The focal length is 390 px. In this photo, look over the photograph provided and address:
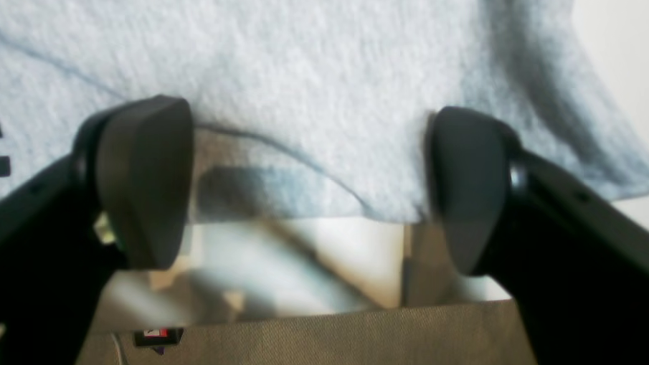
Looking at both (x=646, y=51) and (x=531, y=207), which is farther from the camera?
(x=646, y=51)

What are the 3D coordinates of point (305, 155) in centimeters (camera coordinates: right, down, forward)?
(-0.6, -0.8, 12.3)

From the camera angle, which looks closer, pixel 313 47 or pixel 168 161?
pixel 168 161

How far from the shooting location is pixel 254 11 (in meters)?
0.11

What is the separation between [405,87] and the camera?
4.84 inches

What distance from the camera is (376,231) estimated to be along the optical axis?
13.6 centimetres

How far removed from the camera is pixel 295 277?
0.14 m

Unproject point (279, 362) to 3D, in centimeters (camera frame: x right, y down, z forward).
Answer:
(-11.6, 45.5, 101.4)

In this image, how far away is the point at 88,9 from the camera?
0.10 m

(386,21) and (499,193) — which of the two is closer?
(499,193)

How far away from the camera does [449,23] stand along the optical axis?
12.0 centimetres

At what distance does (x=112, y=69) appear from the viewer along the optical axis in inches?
4.35

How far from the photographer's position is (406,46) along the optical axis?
4.71 inches

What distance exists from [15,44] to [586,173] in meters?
0.17

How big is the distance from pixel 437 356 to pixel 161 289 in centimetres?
108.8

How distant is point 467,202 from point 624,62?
0.09 metres

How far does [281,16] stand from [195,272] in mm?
87

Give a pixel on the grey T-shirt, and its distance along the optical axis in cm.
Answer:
(294, 34), 11.5 cm
